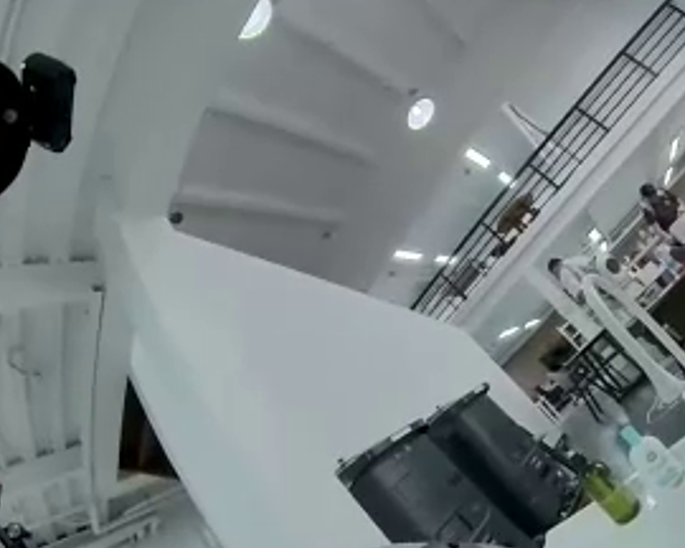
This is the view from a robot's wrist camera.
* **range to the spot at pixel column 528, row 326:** 579.5 cm
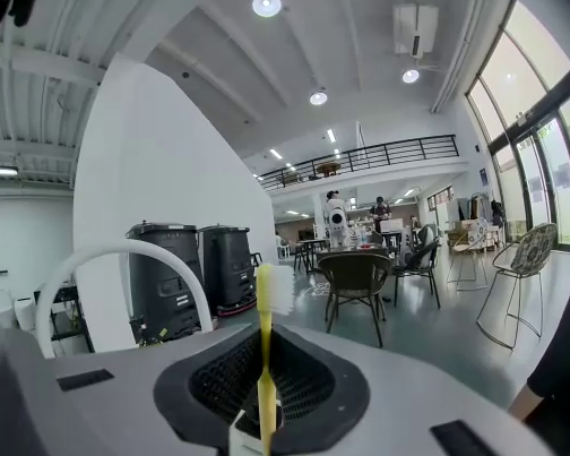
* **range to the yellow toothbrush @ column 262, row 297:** 10.2 cm
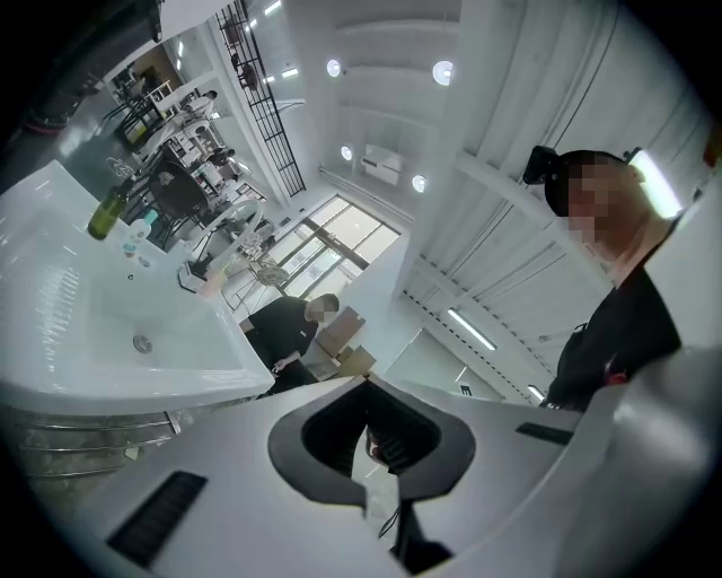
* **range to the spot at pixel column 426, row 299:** 381.2 cm
